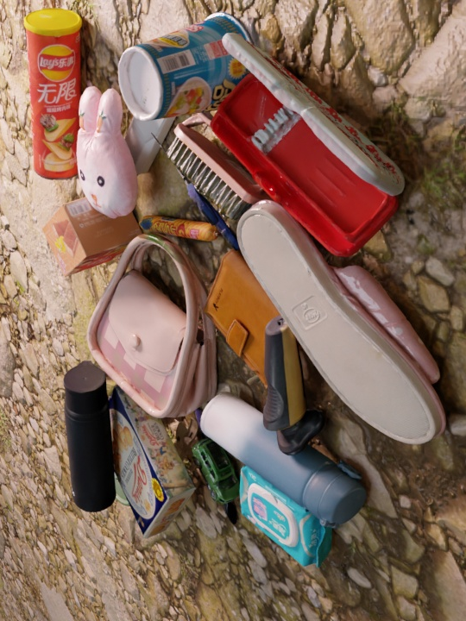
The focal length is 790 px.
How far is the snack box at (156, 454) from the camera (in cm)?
114.5
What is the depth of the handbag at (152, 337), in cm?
103.2
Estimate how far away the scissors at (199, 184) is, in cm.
87.0
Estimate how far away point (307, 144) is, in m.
0.643
